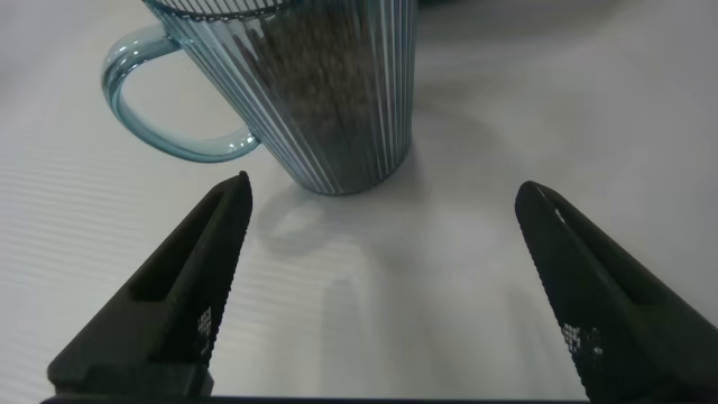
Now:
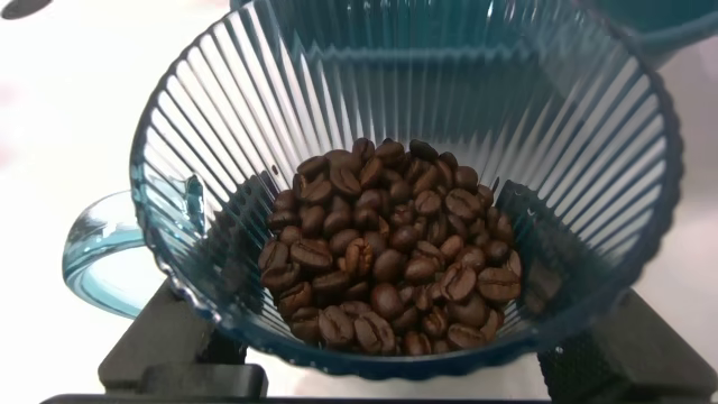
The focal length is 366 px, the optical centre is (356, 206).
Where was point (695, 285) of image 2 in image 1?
[551, 97]
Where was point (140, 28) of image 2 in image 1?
out of view
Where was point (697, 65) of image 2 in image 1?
out of view
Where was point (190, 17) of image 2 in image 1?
out of view
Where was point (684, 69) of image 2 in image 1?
out of view
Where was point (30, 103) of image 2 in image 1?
out of view
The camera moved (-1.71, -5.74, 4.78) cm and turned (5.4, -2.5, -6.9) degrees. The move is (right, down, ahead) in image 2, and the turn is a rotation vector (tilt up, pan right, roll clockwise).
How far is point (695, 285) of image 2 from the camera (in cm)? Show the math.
Same point in image 1: (551, 97)
Lens distortion: small
With the camera's turn undone = (551, 97) rotated by (-5.4, 2.5, 6.9) degrees = (577, 156)
Shift in y = 156 - 285 = -129 px
Pixels from centre = 156 - 206 = -50 px
Depth = (focal length * move down - pixels from centre * move ahead) / shift = (366 * (-5.74) - (-50) * 4.78) / (-129) = (-2100.84 - (-239)) / (-129) = -1861.84 / (-129) = 14.4 cm
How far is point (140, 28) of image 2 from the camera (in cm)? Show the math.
Same point in image 1: out of view, so can't triangulate
Depth ≈ 31.1 cm
